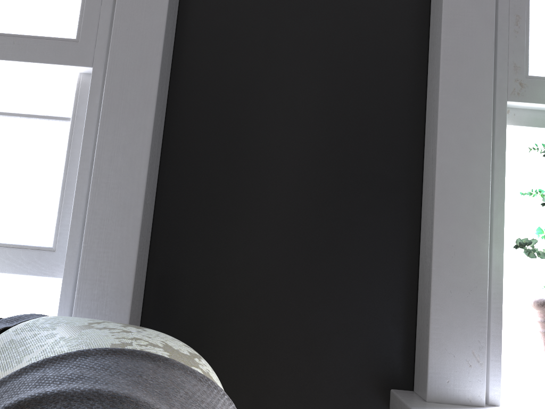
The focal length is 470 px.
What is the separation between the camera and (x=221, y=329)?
1601mm

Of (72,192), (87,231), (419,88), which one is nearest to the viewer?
(87,231)

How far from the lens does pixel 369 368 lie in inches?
62.3

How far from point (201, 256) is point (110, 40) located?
2.68ft

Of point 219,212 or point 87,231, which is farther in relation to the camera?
point 219,212

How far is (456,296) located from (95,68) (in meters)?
1.41

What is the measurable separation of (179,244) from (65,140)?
0.55 metres

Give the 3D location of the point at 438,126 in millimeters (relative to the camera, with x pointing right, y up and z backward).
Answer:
(545, 287, -1550)

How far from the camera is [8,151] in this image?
1.65 meters

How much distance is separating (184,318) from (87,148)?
0.65 metres

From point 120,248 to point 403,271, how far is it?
948 mm

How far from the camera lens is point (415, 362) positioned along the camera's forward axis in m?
1.57

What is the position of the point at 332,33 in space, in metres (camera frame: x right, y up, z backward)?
(0.22, 0.67, -1.74)

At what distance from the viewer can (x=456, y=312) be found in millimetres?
1470

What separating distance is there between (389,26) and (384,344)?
114cm

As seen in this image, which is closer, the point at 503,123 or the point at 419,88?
the point at 503,123

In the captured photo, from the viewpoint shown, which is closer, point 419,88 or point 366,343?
point 366,343

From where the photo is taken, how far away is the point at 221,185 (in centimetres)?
167

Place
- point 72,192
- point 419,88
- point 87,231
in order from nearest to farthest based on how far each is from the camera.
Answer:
point 87,231 → point 72,192 → point 419,88

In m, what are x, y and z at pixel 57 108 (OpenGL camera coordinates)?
(-0.76, 0.37, -1.67)

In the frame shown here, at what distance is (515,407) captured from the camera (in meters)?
1.46

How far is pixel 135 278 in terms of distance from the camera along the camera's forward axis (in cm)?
150

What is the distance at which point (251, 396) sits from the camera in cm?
157
